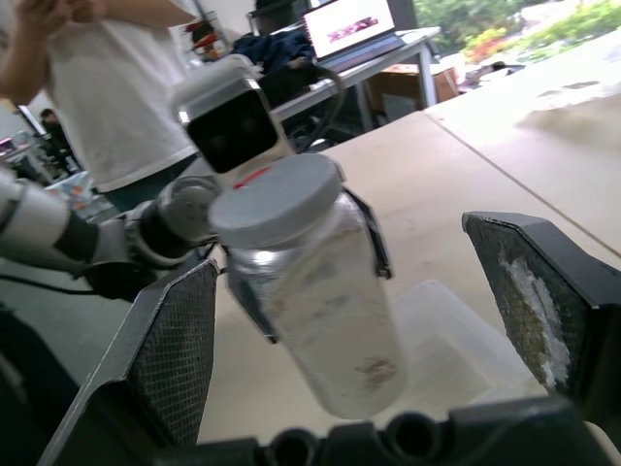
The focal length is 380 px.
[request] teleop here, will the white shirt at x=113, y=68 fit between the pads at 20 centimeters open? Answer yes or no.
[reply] No
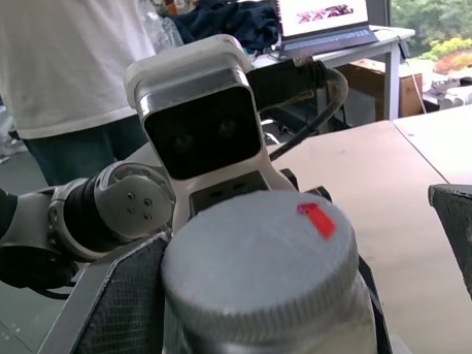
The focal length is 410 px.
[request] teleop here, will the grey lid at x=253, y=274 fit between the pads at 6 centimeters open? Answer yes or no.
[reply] Yes
